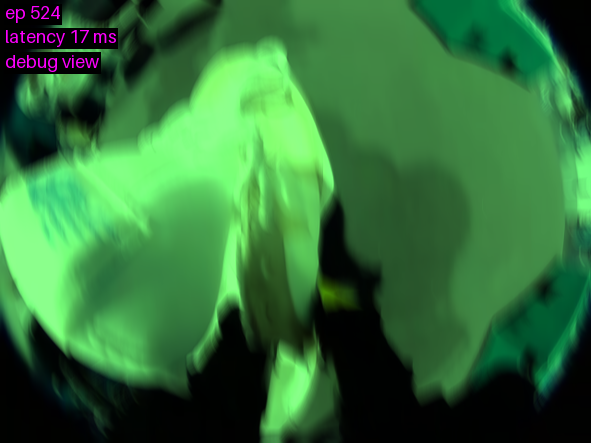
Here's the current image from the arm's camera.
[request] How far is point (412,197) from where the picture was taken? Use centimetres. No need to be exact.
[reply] 15
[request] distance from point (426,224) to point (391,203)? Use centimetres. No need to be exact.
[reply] 4
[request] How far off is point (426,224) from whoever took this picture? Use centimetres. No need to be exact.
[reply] 15
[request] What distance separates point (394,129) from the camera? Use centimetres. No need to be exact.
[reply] 15
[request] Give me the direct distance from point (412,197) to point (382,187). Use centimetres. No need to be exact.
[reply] 3
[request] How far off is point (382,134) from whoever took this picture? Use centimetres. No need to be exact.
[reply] 15
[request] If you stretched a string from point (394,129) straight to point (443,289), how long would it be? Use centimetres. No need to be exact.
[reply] 16
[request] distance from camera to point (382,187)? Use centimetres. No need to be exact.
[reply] 15
